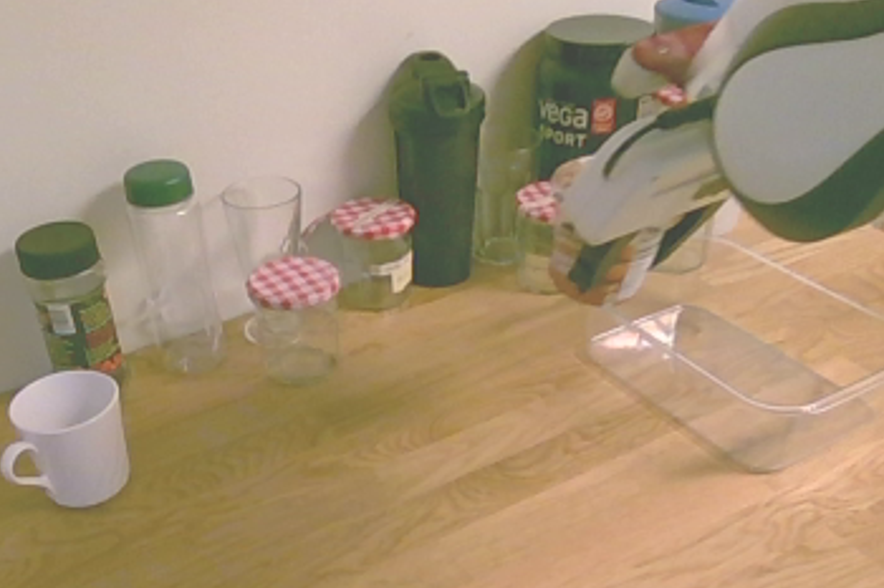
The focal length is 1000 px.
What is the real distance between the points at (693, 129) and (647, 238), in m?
0.176
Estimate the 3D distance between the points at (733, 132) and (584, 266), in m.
0.272
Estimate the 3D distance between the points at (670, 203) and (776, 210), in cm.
18.3
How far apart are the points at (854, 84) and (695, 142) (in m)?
0.174
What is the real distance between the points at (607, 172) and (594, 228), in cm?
3.7
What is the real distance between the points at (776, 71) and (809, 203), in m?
0.056
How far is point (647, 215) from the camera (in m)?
0.610
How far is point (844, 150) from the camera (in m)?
0.399
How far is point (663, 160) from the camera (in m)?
0.551
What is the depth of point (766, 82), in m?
0.418
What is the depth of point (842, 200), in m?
0.412
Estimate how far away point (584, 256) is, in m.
0.701
